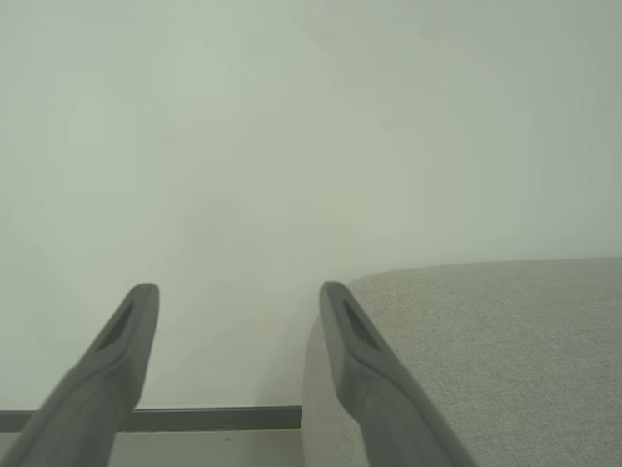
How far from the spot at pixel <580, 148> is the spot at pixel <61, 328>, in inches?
29.5 inches
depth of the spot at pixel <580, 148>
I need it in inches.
21.0 inches
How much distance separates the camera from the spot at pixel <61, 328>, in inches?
23.1 inches
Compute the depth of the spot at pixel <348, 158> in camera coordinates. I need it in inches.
20.5 inches
